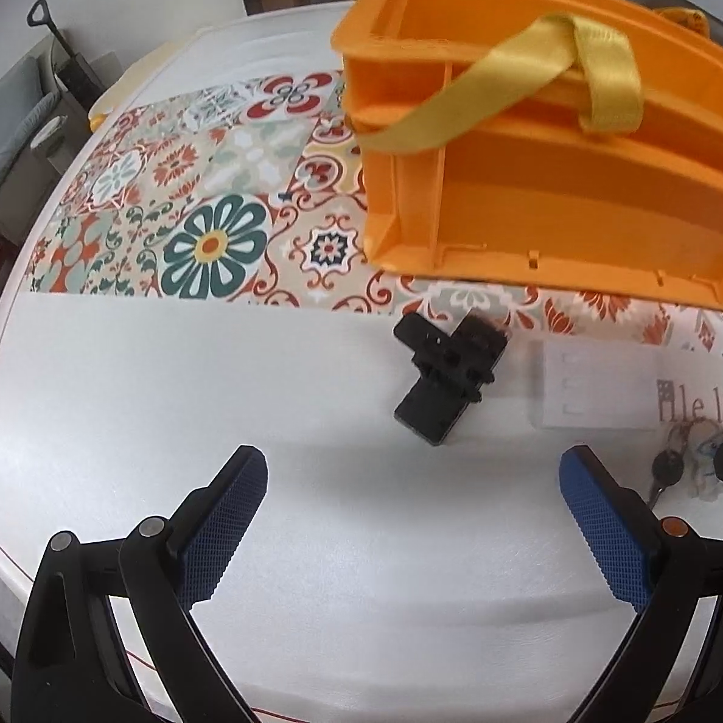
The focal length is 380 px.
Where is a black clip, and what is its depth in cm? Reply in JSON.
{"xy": [456, 364], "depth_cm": 16.5}
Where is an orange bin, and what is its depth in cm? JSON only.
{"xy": [669, 210], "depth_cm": 15.3}
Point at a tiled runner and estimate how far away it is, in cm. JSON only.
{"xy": [233, 194], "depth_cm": 25.4}
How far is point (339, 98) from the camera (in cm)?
29.8
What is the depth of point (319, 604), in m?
0.159
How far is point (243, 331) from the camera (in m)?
0.213
